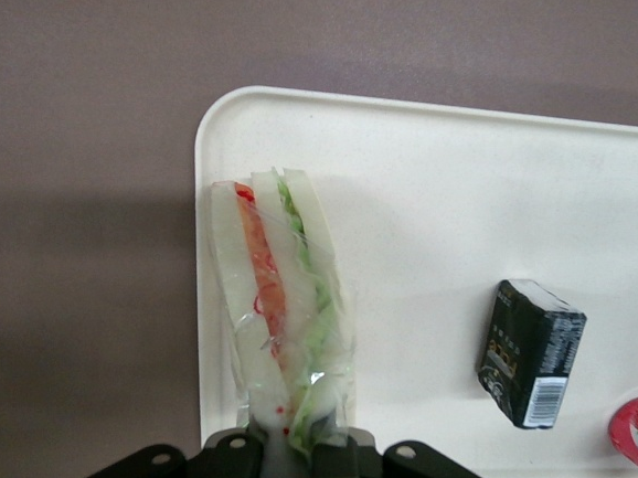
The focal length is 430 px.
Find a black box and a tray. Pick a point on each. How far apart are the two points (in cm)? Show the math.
Black box: at (535, 331), depth ≈ 23.0 cm
Tray: at (447, 200), depth ≈ 25.2 cm
Difference in the image plane ≈ 8.6 cm
Depth difference = 25.2 - 23.0 = 2.2 cm
Distance = √(difference in the image plane² + depth difference²) = √(8.6² + 2.2²) = 8.9 cm
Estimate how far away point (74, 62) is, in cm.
21.4
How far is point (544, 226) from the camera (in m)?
0.263
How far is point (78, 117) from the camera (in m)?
0.222
